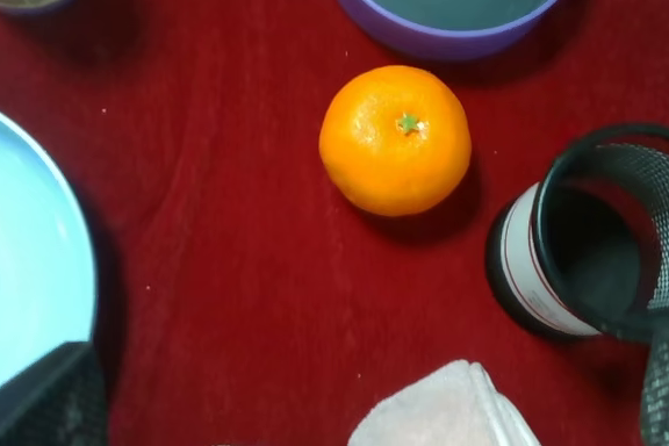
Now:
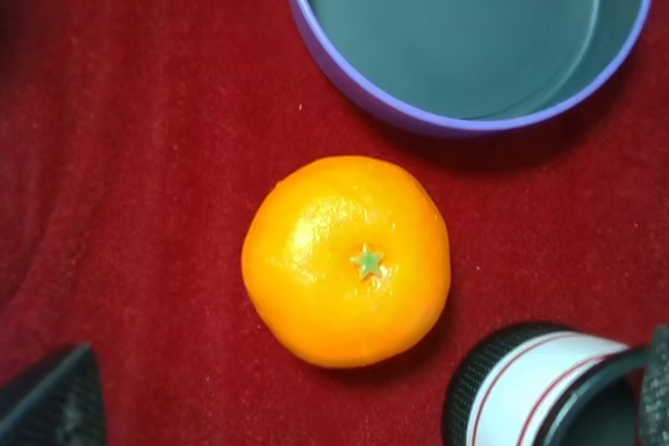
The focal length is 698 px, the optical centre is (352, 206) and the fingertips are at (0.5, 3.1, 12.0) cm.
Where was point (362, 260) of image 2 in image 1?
[404, 121]
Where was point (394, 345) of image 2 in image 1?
[437, 188]
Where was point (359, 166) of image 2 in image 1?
[393, 69]
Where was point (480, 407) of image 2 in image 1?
[507, 225]
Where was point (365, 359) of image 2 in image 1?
[417, 204]
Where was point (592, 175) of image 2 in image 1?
[573, 77]
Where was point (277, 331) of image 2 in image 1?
[348, 190]
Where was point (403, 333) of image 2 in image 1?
[442, 176]
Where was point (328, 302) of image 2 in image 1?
[382, 151]
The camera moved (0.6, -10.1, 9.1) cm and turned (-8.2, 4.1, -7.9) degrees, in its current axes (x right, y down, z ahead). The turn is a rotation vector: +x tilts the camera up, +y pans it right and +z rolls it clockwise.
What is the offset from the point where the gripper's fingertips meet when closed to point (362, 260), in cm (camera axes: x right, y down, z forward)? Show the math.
Match in image 1: (404, 121)
Lens distortion: small
With the camera's turn undone = (404, 121) rotated by (8.2, -4.1, 7.9) degrees = (373, 23)
Shift in y = 23 - 260 = -237 px
Pixels from centre = 23 - 206 = -183 px
Depth = (focal length · move down - pixels from centre · move ahead) / shift = (698 · (-10.1) - (-183) · 9.1) / (-237) = (-7049.8 - (-1665.3)) / (-237) = -5384.5 / (-237) = 22.7 cm
Right of the camera = (x - centre x) · depth / focal length = (362 - 352) · 22.7 / 698 = 0.3 cm
Down from the camera = (y - centre y) · depth / focal length = (260 - 206) · 22.7 / 698 = 1.8 cm
From the fingertips = (right, down, depth) - fingertips = (0.3, 1.8, 22.7) - (0.5, 3.1, 12.0) = (-0.2, -1.3, 10.7) cm
If I closed now, would that point be between the fingertips? no
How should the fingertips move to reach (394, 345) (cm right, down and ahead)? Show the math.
Match in image 1: (437, 188)
Lens distortion: small
With the camera's turn undone = (437, 188) rotated by (8.2, -4.1, 7.9) degrees = (396, 96)
Shift in y = 96 - 345 = -249 px
Pixels from centre = 96 - 206 = -110 px
Depth = (focal length · move down - pixels from centre · move ahead) / shift = (698 · (-10.1) - (-110) · 9.1) / (-249) = (-7049.8 - (-1001)) / (-249) = -6048.8 / (-249) = 24.3 cm
Right of the camera = (x - centre x) · depth / focal length = (394 - 352) · 24.3 / 698 = 1.5 cm
Down from the camera = (y - centre y) · depth / focal length = (345 - 206) · 24.3 / 698 = 4.8 cm
From the fingertips = (right, down, depth) - fingertips = (1.5, 4.8, 24.3) - (0.5, 3.1, 12.0) = (1.0, 1.7, 12.3) cm
If I closed now, would that point be between the fingertips? no
